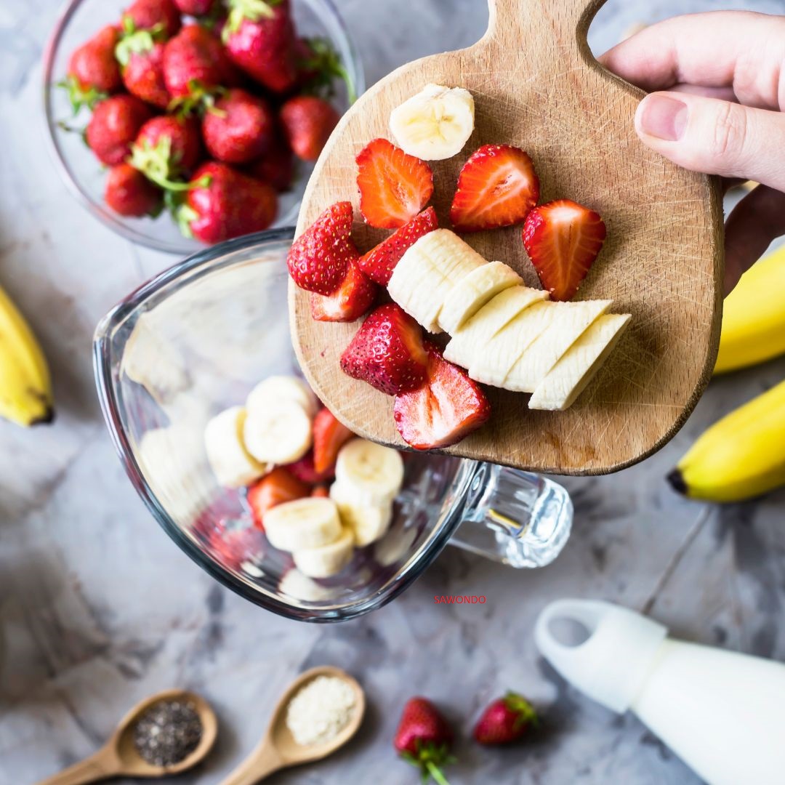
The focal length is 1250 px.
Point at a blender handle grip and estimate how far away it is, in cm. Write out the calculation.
Pixel: (514, 517)
Edge pixels: (464, 507), (570, 528)
Size in the image = √((570 − 464)² + (528 − 507)²) = 108 px
True size ≈ 4.5 cm
Depth = focal length × true size / size in the image = 1250 × 4.5 / 108 = 52.1 cm
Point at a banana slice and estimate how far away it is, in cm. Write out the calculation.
Pixel: (432, 275)
Edge pixels: (405, 312), (459, 237)
Size in the image = √((459 − 405)² + (312 − 237)²) = 92 px
True size ≈ 3.2 cm
Depth = focal length × true size / size in the image = 1250 × 3.2 / 92 = 43.5 cm
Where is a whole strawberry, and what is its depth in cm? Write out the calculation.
Pixel: (225, 204)
Edge pixels: (176, 208), (277, 200)
Size in the image = √((277 − 176)² + (208 − 200)²) = 101 px
True size ≈ 4.4 cm
Depth = focal length × true size / size in the image = 1250 × 4.4 / 101 = 54.5 cm
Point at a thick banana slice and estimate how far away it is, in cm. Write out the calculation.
Pixel: (552, 345)
Edge pixels: (507, 389), (610, 300)
Size in the image = √((610 − 507)² + (389 − 300)²) = 136 px
True size ≈ 4.6 cm
Depth = focal length × true size / size in the image = 1250 × 4.6 / 136 = 42.3 cm
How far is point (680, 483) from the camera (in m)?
0.57
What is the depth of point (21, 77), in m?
0.59
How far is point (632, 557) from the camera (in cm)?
58.4
